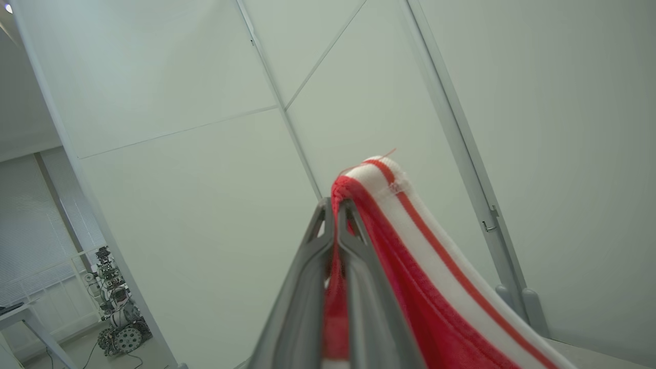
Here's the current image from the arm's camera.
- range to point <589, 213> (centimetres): 48
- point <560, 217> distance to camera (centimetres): 52
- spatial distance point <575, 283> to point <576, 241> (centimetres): 11
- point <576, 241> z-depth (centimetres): 51
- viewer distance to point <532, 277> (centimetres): 62
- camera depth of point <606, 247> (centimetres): 47
